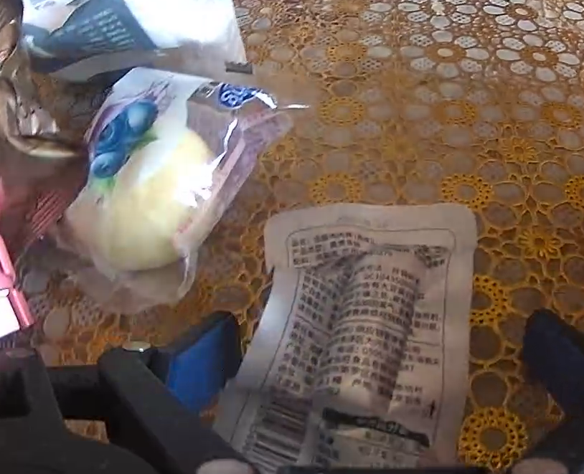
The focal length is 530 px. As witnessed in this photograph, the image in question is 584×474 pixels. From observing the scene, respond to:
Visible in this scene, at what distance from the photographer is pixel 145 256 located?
0.544 feet

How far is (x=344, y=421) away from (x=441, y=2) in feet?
0.785

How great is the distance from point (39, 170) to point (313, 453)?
12.7cm

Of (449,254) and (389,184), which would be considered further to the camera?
(389,184)

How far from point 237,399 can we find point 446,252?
0.275 ft

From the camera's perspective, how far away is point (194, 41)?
202 millimetres

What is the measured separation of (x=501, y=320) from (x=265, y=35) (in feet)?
0.637

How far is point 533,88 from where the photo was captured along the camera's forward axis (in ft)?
0.734

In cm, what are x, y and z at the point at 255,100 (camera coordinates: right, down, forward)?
(-1.3, -4.5, 17.4)

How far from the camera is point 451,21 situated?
26.4 cm

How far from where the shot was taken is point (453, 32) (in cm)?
25.8

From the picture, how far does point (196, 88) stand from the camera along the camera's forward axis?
0.572 feet

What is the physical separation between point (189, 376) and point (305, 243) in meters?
0.084

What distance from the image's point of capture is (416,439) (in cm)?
13.9

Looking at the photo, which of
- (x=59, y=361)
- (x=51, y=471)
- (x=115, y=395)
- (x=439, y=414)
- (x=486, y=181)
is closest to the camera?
(x=51, y=471)

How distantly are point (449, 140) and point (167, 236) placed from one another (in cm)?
11.9

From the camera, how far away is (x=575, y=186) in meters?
0.187

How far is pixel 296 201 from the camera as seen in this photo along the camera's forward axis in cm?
20.0

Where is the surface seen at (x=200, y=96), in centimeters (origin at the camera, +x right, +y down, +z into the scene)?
(-3.1, -4.6, 17.2)

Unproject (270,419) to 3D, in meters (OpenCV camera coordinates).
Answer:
(-0.008, 0.052, 0.148)

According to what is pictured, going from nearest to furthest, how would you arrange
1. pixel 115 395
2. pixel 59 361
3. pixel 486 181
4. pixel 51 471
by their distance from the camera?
pixel 51 471 < pixel 115 395 < pixel 59 361 < pixel 486 181

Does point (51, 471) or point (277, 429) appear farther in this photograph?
point (277, 429)

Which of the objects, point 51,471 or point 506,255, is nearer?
point 51,471
